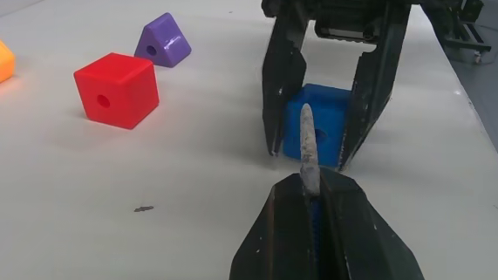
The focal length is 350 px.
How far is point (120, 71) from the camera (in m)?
0.177
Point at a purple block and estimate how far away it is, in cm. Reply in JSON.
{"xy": [163, 45], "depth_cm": 23.6}
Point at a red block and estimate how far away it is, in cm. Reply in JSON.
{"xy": [117, 85], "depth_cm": 17.0}
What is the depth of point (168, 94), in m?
0.216
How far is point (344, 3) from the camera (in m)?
0.160
